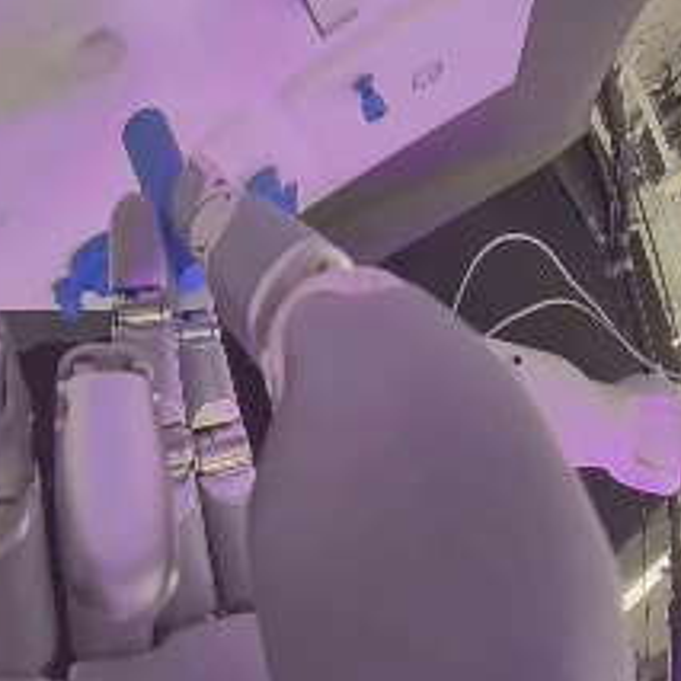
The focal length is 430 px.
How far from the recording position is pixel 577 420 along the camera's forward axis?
41.5 centimetres

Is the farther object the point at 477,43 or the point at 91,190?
the point at 477,43

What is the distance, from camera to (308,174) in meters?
0.308

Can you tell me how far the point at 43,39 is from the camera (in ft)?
0.364

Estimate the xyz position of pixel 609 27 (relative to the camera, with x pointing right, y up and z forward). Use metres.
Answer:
(0.243, 0.220, 0.308)

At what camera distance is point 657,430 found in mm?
433

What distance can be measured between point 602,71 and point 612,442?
0.328 meters

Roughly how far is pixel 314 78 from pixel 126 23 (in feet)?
0.347

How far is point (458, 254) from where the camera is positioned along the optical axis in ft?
2.549

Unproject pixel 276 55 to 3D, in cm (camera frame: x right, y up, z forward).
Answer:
(-2.8, 10.6, 18.3)

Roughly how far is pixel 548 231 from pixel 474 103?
48.4 centimetres

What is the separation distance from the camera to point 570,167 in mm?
732

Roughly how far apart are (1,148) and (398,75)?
0.212m

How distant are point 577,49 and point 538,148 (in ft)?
0.868

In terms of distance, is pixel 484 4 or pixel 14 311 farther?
pixel 14 311

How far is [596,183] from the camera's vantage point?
0.737 metres

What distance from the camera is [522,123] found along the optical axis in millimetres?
445

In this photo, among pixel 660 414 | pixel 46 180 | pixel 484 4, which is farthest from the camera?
pixel 660 414

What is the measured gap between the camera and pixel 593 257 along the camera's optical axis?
72.9 cm

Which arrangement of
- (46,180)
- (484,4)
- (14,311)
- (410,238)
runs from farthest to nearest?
(410,238)
(14,311)
(484,4)
(46,180)

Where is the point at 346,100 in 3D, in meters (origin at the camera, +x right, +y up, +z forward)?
(0.005, 0.113, 0.241)

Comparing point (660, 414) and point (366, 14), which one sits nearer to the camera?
point (366, 14)

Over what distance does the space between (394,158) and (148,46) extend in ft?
0.859
